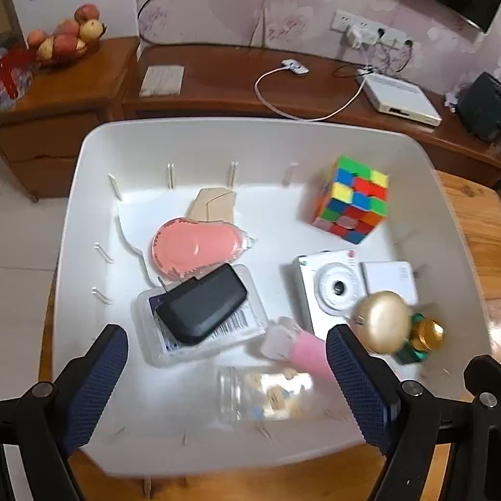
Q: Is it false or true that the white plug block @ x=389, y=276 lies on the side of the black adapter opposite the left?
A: true
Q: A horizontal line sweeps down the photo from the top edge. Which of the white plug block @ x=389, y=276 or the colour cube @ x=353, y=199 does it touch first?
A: the colour cube
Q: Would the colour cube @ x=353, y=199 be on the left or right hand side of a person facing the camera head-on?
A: left
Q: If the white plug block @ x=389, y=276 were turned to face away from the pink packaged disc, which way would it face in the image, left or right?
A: right
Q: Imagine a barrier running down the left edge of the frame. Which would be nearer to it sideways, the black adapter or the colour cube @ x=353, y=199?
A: the black adapter
